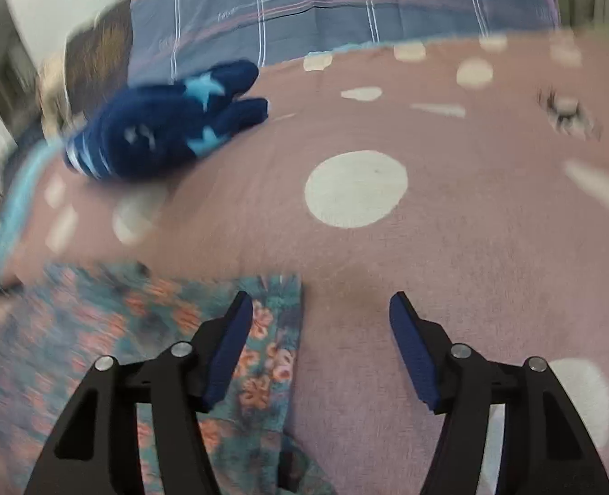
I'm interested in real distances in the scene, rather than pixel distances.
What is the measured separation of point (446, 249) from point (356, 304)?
0.052m

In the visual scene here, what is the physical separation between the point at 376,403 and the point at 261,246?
105 mm

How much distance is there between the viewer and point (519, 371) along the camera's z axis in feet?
0.204

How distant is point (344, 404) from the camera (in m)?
0.104

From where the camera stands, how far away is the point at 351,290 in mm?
131

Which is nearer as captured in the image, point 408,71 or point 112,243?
point 112,243

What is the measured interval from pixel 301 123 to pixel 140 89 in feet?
0.519

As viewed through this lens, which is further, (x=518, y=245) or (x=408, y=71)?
(x=408, y=71)

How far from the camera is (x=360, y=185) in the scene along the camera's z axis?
0.542ft

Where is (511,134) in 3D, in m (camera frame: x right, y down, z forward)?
(0.176, -0.093, 0.174)

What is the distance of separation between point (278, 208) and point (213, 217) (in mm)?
49

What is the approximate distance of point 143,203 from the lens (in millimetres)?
226

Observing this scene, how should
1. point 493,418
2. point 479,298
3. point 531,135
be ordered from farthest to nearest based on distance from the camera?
point 531,135 → point 479,298 → point 493,418

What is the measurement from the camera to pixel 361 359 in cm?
11.3

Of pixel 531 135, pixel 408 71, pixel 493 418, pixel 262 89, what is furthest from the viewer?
pixel 262 89

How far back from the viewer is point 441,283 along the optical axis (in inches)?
4.63

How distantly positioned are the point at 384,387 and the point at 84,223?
32.9 centimetres

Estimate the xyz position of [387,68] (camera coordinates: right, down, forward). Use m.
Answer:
(0.146, -0.319, 0.408)

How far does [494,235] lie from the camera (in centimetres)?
11.8

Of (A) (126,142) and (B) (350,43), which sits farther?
(B) (350,43)

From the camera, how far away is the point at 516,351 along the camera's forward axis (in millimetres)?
87

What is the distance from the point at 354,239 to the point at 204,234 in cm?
10.0

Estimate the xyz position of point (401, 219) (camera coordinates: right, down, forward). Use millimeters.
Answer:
(52, -15, 143)
